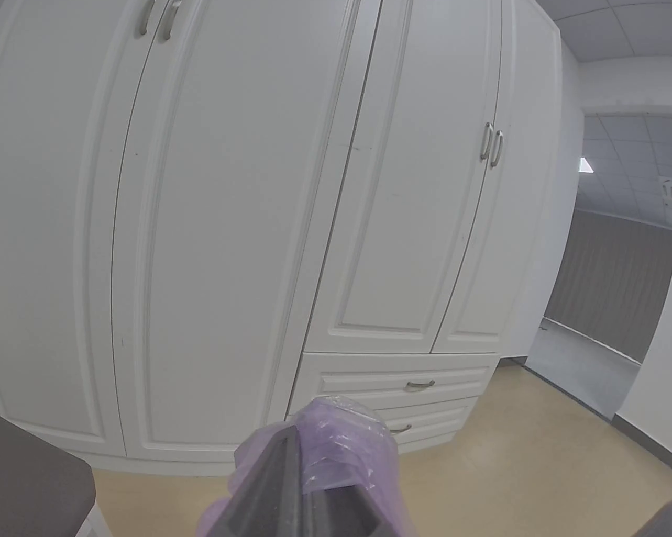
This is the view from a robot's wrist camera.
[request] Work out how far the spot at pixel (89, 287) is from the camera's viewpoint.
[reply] 14.6 in
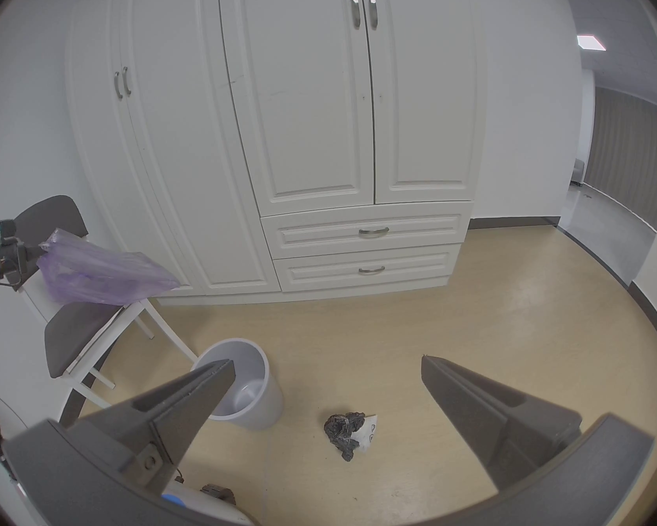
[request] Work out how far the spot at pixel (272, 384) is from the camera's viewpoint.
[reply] 18.3 in
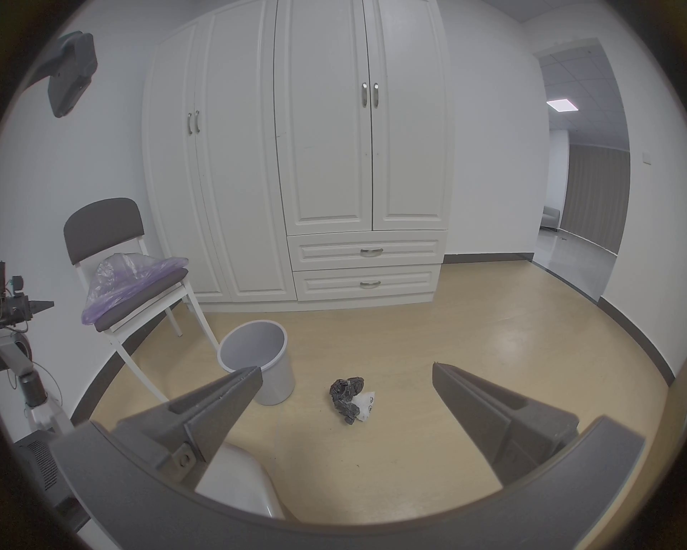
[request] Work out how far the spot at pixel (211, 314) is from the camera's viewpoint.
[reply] 40.0 in
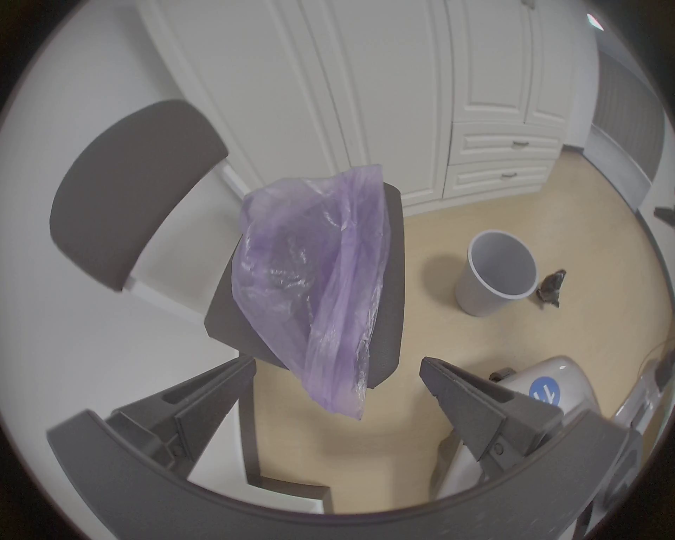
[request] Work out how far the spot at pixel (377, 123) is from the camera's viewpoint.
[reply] 19.0 in
